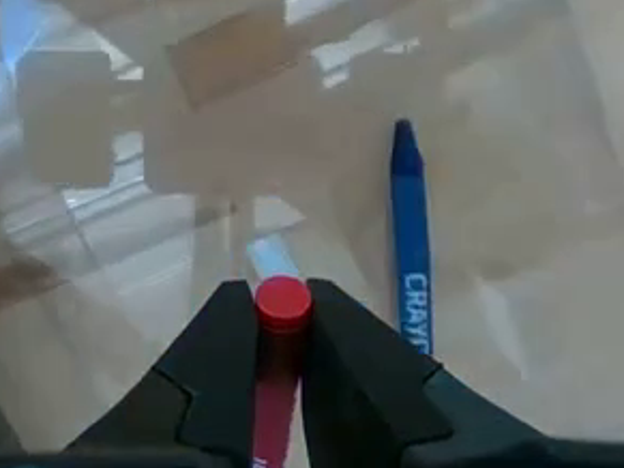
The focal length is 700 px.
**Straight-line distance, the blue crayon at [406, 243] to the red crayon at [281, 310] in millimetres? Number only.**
91

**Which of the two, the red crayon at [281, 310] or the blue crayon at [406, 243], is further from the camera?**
blue crayon

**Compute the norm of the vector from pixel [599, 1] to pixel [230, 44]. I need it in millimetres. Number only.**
88

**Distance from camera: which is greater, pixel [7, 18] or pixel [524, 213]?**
pixel [524, 213]

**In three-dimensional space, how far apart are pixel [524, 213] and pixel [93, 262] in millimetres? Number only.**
113

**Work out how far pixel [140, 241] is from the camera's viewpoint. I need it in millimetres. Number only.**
177

